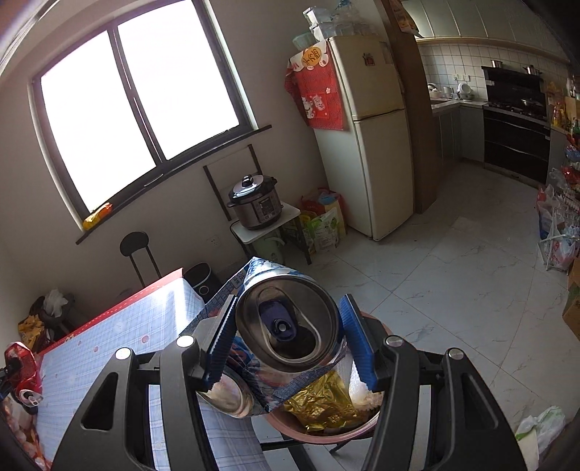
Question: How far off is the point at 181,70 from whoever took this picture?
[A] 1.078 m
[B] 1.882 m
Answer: A

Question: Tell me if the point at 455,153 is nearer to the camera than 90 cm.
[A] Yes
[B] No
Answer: B

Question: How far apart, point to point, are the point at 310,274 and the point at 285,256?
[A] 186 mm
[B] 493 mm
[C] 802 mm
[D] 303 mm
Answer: D

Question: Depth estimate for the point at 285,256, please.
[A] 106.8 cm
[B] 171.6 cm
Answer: B

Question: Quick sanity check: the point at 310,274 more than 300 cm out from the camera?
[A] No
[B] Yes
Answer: A

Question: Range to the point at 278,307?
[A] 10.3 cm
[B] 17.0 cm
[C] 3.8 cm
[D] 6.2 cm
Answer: A

